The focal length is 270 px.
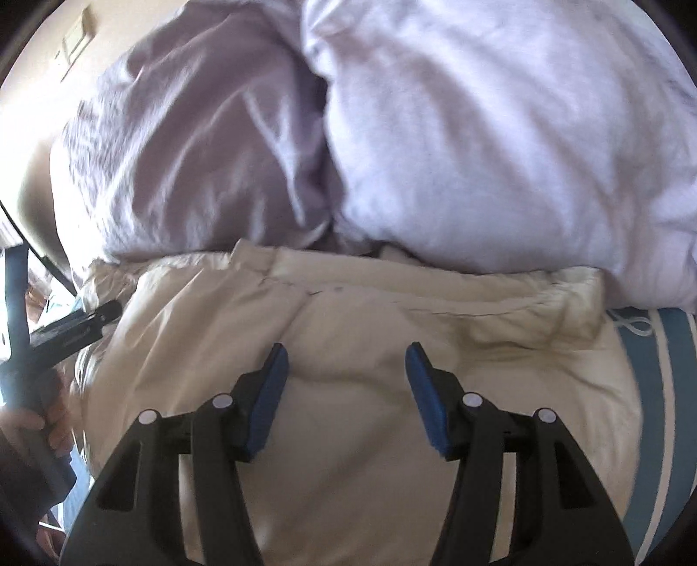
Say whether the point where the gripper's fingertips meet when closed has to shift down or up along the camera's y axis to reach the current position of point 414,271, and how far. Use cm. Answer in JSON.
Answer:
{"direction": "up", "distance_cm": 4.4}

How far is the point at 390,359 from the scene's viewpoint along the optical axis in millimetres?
118

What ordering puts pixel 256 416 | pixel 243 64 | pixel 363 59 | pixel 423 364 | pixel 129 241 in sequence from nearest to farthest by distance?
pixel 256 416 < pixel 423 364 < pixel 363 59 < pixel 243 64 < pixel 129 241

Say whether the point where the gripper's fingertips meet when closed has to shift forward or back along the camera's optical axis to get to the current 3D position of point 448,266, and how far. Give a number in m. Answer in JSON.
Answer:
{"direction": "forward", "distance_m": 0.075}

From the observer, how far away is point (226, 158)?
0.194 meters

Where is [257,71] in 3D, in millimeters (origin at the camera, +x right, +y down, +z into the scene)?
(-77, -180, 165)

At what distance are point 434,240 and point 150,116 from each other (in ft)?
0.886

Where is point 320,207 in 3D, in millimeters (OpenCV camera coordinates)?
(-24, -68, 231)

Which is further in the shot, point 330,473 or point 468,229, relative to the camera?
point 468,229

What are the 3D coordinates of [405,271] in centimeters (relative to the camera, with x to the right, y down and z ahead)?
(3.6, -0.8, 16.7)

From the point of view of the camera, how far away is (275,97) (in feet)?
0.568

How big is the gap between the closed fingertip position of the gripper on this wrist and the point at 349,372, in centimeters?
1.5

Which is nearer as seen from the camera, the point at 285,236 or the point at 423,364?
the point at 423,364

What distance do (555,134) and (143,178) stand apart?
31.9cm

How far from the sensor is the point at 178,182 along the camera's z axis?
0.639 feet

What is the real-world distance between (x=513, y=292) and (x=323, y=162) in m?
0.174

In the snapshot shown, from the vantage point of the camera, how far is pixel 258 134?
187 millimetres

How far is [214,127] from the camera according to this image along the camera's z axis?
178mm

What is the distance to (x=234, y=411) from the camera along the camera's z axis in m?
0.070

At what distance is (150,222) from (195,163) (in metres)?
0.080

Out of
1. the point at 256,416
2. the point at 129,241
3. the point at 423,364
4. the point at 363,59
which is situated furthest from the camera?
the point at 129,241

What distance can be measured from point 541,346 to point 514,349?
0.022 m

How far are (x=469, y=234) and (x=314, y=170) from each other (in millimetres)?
130

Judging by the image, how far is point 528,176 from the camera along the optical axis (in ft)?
0.396

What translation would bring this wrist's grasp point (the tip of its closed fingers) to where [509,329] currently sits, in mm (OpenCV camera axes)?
(92, -10, 5)

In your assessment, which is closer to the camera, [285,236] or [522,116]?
[522,116]

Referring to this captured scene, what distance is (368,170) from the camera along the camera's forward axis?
0.168 m
